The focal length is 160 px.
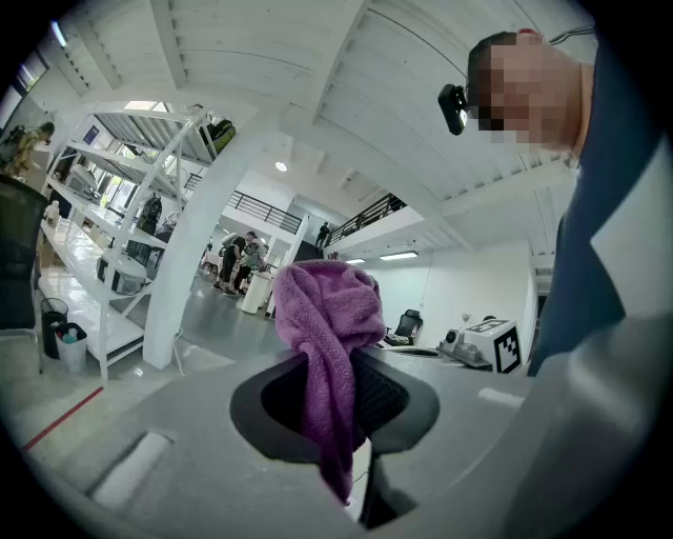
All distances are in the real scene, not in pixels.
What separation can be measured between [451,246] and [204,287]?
207.60 inches

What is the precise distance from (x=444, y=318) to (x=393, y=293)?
158.3cm

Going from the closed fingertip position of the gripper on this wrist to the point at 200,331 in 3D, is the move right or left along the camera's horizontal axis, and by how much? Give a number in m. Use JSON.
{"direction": "left", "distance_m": 1.405}

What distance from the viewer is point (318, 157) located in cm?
590.0

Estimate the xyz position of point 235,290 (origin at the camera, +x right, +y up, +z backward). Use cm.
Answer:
(-253.2, -57.6, -366.2)

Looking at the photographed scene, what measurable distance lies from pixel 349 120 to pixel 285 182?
251.53 inches

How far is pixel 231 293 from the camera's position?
3450mm

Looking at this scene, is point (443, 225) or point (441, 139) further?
point (443, 225)

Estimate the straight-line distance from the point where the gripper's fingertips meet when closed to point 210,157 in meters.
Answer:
1.758

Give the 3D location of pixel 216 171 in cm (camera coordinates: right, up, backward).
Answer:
(-98.0, 80.5, -101.9)

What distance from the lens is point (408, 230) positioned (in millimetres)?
2658

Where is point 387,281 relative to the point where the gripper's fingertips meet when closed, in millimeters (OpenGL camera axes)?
(1539, -353, -4327)

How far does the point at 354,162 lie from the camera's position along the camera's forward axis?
158.1cm

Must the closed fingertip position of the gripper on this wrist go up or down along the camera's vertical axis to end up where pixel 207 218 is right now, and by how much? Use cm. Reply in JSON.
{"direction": "up", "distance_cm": 45.4}

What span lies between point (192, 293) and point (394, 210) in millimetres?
4464

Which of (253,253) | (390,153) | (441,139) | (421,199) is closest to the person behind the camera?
(441,139)

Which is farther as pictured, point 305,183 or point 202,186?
point 305,183

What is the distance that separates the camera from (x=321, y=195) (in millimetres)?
7138

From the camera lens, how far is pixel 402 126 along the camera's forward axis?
1.207 meters

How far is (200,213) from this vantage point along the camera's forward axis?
38.96 inches

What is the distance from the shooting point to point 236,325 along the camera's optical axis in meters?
1.911

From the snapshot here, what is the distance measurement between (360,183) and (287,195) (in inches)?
134.18

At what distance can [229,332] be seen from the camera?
1.634 metres

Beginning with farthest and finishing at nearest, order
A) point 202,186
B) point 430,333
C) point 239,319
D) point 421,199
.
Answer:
point 430,333 → point 239,319 → point 421,199 → point 202,186

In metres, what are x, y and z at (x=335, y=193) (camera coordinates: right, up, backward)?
(0.098, 3.630, -7.307)

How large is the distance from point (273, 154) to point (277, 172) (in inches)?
32.81
